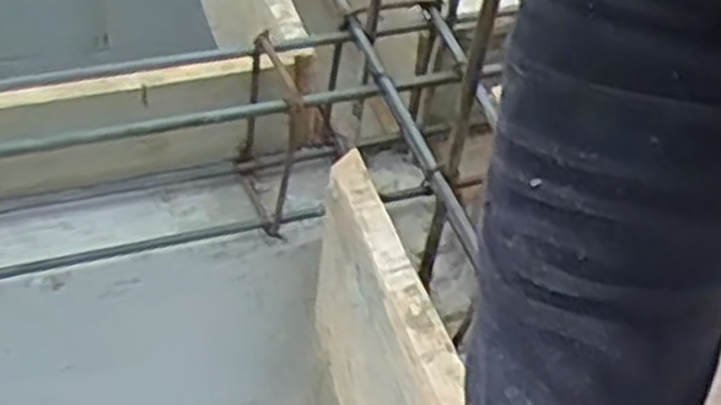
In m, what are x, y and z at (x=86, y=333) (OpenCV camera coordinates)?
(-0.189, 0.091, 0.649)

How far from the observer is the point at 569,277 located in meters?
0.263

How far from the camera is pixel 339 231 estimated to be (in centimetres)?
59.7

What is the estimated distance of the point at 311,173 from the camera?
2.246 feet

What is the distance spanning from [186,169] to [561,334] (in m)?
0.446

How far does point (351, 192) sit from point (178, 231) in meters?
0.137

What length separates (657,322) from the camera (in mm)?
262

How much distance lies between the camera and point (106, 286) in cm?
62.1

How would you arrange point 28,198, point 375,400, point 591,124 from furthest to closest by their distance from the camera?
point 28,198, point 375,400, point 591,124

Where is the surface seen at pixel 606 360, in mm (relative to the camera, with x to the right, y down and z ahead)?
(65, 42, 257)

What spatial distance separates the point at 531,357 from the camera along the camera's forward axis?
265mm

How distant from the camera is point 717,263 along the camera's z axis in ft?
0.885

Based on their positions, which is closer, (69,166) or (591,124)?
(591,124)

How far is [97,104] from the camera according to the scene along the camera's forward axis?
0.606 m

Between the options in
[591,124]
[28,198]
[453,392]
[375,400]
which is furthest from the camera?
[28,198]

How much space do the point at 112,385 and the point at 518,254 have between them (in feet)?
1.645

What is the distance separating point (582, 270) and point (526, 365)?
1.19 inches

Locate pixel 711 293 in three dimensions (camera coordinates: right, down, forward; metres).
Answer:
(0.098, 0.026, 0.272)

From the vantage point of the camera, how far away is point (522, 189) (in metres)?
0.272

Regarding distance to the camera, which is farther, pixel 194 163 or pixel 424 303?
pixel 194 163

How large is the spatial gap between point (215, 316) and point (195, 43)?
5.042 feet

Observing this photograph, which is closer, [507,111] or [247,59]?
[507,111]

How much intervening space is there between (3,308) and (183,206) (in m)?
0.137
